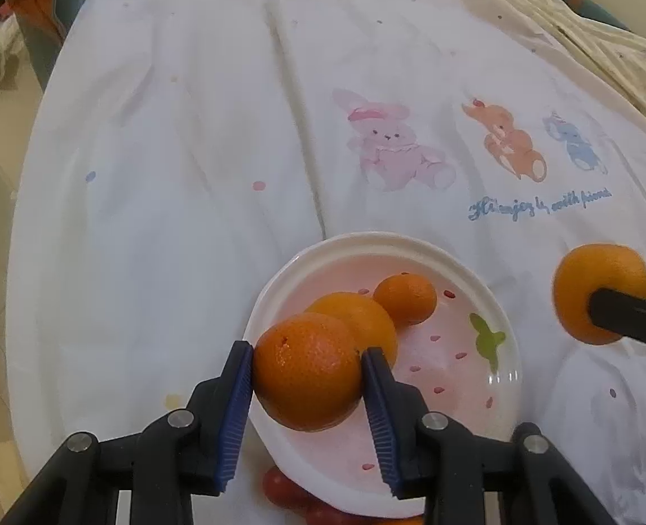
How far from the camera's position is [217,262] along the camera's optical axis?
23.5cm

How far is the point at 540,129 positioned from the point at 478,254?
27.8cm

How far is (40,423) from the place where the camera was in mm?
169

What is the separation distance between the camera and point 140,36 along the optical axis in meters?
0.298

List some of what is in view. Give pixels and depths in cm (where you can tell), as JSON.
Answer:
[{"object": "cream blanket", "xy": [643, 46]}, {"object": "white plate", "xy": [485, 413], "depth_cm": 21.3}, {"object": "orange", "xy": [308, 380], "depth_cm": 10.2}, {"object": "small tangerine", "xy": [405, 298], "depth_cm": 22.4}]

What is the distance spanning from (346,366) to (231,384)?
0.125 ft

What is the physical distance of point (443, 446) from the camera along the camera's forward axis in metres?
0.066

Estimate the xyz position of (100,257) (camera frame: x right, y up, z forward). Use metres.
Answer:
(-0.153, 0.004, 0.204)

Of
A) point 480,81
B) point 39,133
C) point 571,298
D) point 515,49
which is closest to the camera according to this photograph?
point 571,298

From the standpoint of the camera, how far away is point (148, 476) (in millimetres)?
54

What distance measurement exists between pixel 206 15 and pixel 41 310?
1.487ft

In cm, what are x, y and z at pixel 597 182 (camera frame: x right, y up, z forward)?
(38.2, 11.1, 36.1)

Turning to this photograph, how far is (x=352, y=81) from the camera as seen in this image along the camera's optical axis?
383mm

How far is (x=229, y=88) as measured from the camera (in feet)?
1.093

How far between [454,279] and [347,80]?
0.274 metres

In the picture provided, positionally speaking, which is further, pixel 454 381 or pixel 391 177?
pixel 391 177

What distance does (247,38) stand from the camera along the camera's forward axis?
1.259 ft
